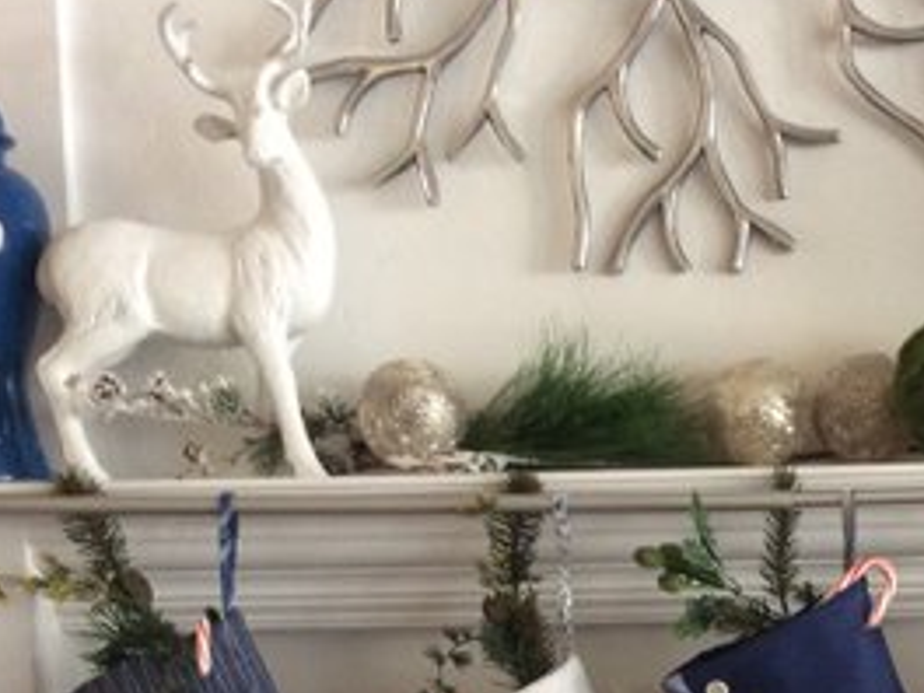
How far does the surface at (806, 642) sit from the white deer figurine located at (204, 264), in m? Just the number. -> 0.49
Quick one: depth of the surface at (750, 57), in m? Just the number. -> 1.89
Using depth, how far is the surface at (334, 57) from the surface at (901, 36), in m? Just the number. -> 0.40
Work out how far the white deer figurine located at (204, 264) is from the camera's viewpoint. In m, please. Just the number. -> 1.82
